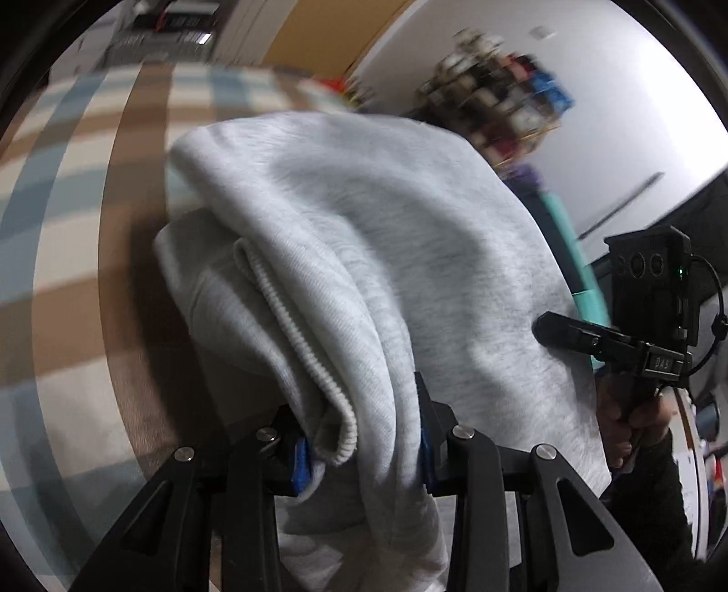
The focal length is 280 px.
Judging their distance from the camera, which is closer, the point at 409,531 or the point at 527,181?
the point at 409,531

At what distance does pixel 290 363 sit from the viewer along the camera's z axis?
0.080m

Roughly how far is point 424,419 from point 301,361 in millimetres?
44

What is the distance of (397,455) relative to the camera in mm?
76

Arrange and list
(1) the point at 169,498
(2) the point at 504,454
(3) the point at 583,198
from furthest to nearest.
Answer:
(3) the point at 583,198 > (2) the point at 504,454 > (1) the point at 169,498

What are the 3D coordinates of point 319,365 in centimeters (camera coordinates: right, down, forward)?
(-1.3, 1.5, 7.8)

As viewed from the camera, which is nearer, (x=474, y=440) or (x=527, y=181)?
(x=474, y=440)

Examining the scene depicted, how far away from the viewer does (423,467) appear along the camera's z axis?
73mm

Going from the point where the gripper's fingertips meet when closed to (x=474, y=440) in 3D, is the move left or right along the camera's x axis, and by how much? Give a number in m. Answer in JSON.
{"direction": "right", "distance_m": 0.032}

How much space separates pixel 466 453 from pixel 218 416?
139 millimetres

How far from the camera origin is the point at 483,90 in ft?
2.878

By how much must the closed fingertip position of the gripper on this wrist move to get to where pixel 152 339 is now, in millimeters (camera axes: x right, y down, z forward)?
(-131, -18, 4)

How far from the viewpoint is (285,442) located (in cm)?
7.5

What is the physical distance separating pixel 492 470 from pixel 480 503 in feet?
0.040

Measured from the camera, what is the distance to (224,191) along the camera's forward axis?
0.088 metres

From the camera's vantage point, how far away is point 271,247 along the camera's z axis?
0.082 m

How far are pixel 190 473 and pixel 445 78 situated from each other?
5.498 ft

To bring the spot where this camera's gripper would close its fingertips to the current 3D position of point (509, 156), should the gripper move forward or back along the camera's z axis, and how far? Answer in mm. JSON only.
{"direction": "forward", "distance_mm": 856}

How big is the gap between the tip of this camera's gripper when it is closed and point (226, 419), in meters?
0.089

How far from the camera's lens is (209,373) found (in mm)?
149

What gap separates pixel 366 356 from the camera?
3.10 inches

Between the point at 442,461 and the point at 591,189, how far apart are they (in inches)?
57.22

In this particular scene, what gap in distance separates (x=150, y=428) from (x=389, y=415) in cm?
14.0

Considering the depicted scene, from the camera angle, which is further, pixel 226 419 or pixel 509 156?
pixel 509 156

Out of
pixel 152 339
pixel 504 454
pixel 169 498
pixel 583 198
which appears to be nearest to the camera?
pixel 169 498

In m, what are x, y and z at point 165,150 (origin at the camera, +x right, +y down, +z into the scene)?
(-0.199, -0.160, 0.188)

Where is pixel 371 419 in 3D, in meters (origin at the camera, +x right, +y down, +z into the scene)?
(0.002, 0.031, 0.075)
